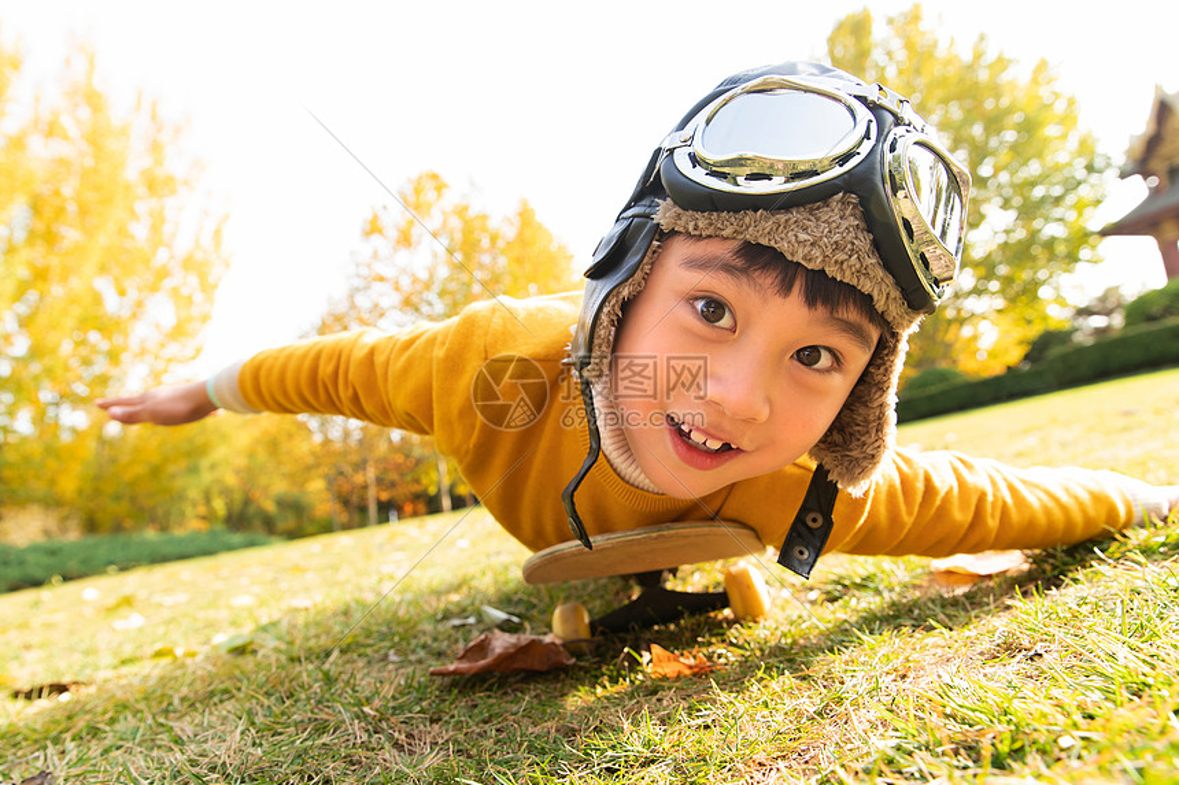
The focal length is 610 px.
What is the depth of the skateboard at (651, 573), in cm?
41.0
